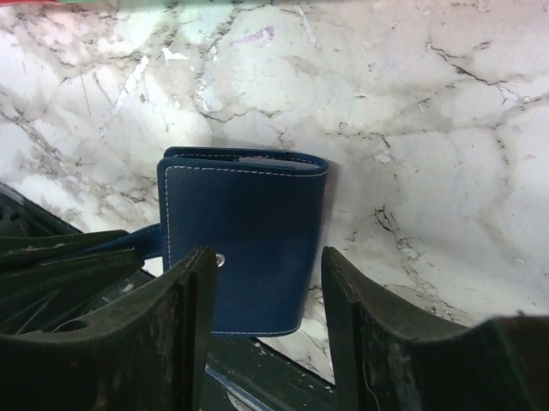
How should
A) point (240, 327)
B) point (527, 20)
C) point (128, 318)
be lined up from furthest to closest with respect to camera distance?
point (240, 327) > point (527, 20) > point (128, 318)

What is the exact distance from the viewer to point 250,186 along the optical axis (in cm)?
16.4

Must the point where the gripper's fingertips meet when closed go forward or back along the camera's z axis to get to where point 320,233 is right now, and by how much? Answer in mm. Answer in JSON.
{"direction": "forward", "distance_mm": 43}

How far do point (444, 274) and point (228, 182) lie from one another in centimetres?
10.3

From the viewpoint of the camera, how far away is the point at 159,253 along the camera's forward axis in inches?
7.48

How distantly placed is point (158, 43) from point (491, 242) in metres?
0.196

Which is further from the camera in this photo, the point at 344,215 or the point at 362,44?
the point at 344,215

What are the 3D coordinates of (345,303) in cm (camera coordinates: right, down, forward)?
(1.7, 2.4, 9.0)

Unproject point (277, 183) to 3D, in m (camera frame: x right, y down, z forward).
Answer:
(0.001, -0.009, 0.163)

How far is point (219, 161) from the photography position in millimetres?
162

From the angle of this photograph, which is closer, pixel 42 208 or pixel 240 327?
pixel 240 327

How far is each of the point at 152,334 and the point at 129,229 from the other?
246 mm

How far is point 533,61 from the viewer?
4.63 inches

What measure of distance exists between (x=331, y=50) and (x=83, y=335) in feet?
0.452

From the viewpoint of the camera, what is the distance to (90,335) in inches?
2.48

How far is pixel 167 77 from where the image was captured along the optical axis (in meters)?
0.215

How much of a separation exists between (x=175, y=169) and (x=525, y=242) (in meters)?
0.142

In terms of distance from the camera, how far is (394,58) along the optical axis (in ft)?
0.465

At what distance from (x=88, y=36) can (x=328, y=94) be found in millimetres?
176

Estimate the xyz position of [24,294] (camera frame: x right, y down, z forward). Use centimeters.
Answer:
(-10.3, 3.7, 15.4)

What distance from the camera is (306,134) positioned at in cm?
17.6

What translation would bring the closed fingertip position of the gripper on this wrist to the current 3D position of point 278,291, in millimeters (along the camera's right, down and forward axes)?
(5, 25, 44)

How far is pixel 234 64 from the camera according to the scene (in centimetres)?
18.5

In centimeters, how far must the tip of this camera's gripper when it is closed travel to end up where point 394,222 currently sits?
6.0

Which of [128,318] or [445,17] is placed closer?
[128,318]

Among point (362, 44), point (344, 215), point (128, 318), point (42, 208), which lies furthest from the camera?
point (42, 208)

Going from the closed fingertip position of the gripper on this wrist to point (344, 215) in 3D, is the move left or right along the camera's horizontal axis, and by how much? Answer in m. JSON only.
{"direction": "right", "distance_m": 0.036}
